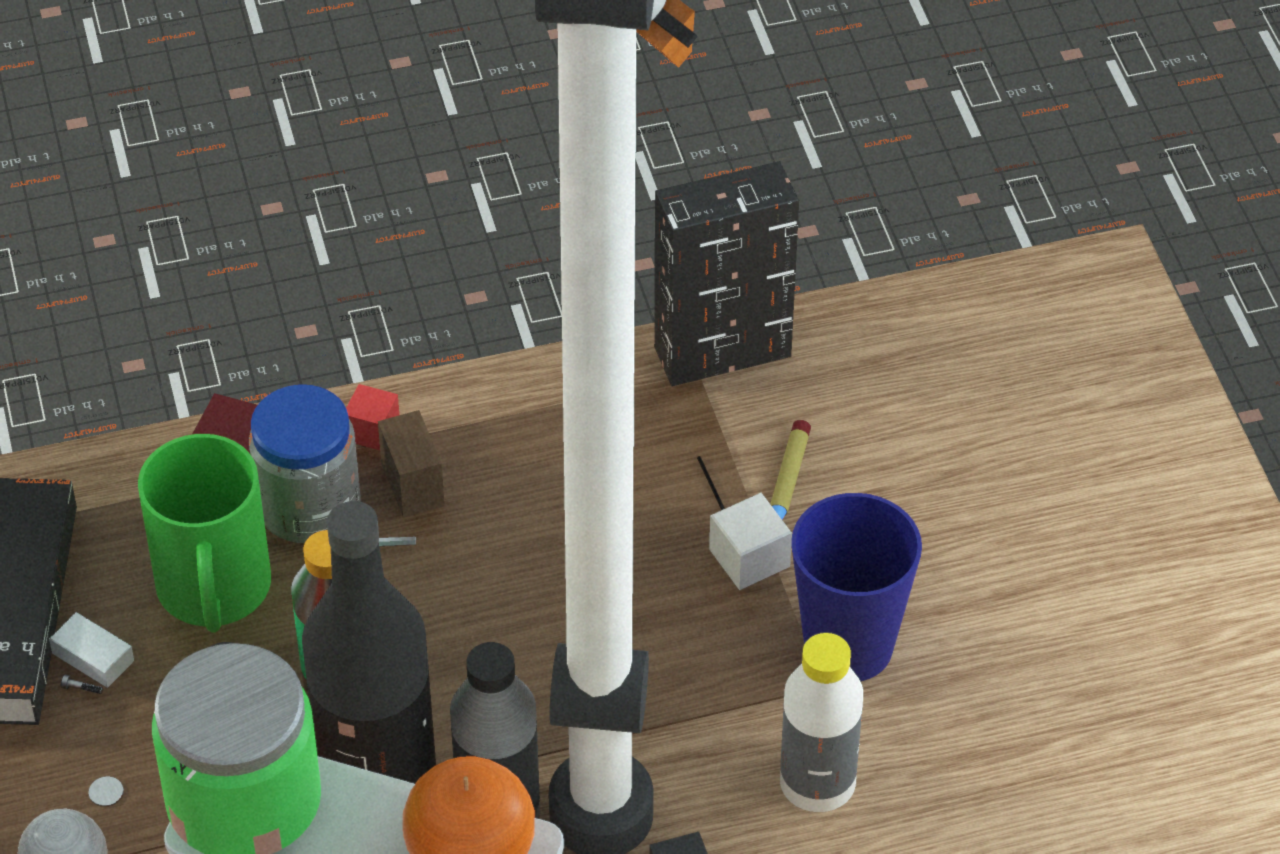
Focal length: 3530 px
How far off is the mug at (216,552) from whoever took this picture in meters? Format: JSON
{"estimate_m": 2.35}
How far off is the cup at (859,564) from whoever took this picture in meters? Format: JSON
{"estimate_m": 2.38}
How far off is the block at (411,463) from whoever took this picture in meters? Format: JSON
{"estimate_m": 2.44}
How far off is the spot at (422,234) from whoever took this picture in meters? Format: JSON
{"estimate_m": 3.72}
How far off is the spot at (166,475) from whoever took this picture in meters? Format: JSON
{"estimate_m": 2.38}
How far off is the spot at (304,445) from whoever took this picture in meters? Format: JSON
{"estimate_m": 2.38}
